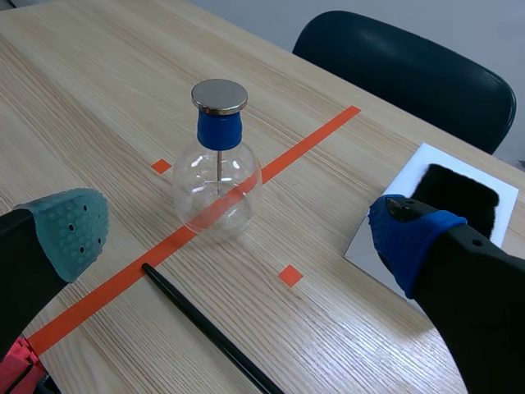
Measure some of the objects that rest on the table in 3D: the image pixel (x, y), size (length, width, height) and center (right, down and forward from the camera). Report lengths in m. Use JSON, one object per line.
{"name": "clear glass bottle", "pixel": [216, 180], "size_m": [0.075, 0.073, 0.154], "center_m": [-0.044, -0.020, 0.311]}

